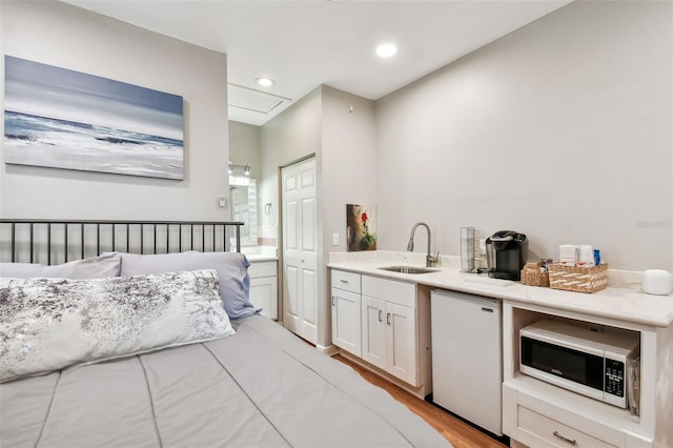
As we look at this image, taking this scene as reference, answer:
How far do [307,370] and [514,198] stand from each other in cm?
193

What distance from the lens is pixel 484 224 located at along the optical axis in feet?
7.91

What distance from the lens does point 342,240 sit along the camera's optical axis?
313 cm

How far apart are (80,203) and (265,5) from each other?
1686 millimetres

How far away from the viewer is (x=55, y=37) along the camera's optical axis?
72.7 inches

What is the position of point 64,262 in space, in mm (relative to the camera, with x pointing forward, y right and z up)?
(1832, -1620, -229)

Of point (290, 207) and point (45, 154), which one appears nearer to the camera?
point (45, 154)

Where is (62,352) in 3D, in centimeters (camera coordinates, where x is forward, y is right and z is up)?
(114, -101, -48)

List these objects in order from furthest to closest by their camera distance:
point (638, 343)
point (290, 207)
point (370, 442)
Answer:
1. point (290, 207)
2. point (638, 343)
3. point (370, 442)

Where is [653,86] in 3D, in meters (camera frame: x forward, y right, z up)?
(1.65, 1.71, 0.74)

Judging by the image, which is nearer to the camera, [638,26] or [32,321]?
[32,321]

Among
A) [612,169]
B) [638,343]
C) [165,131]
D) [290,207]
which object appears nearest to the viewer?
[638,343]

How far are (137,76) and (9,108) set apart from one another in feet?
2.30

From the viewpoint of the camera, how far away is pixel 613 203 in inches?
70.2

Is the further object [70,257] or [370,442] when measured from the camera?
[70,257]

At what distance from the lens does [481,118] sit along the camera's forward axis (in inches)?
95.7

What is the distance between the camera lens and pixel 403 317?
2.24 m

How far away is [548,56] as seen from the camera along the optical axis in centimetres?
205

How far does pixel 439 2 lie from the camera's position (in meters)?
1.92

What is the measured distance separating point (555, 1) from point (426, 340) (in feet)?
7.72

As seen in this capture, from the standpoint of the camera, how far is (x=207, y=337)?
4.61 feet

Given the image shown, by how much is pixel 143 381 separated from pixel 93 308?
1.36 feet

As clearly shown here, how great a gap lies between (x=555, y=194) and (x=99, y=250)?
295 cm
